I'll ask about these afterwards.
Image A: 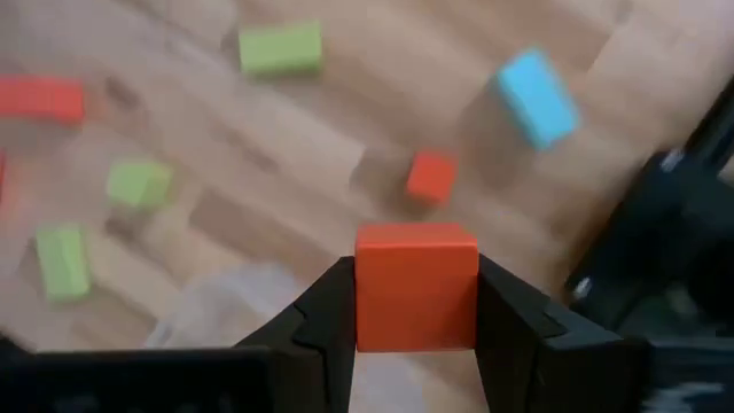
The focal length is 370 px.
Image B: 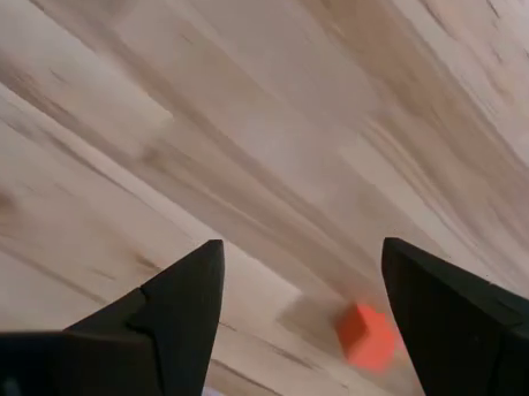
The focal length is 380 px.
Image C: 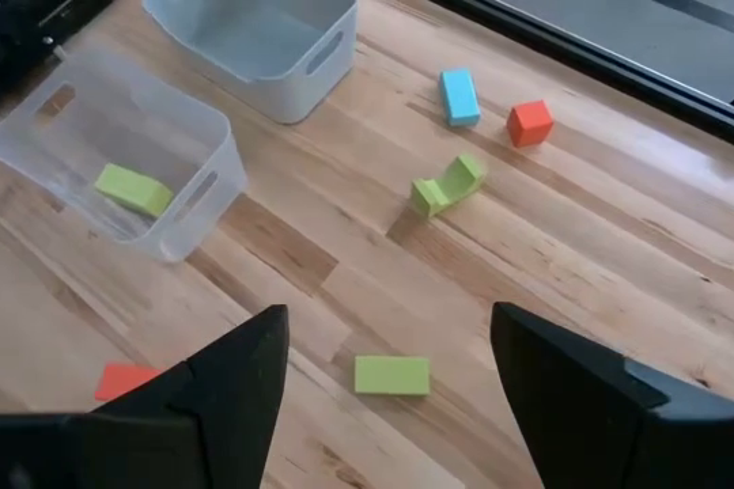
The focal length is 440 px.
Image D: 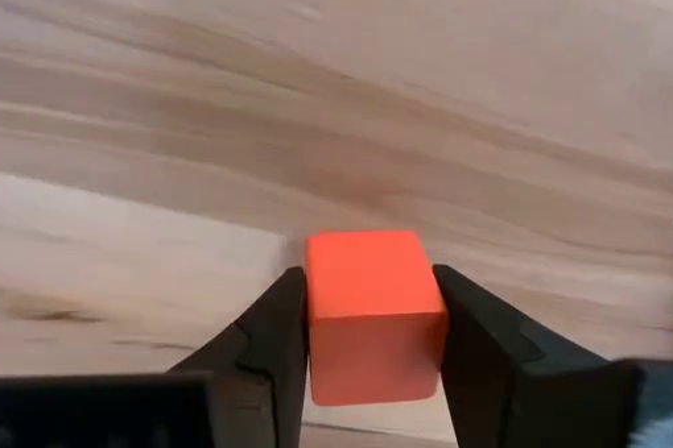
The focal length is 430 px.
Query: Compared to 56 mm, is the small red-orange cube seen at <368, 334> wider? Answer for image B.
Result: no
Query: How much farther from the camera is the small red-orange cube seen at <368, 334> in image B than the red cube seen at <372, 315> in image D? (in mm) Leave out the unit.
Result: 168
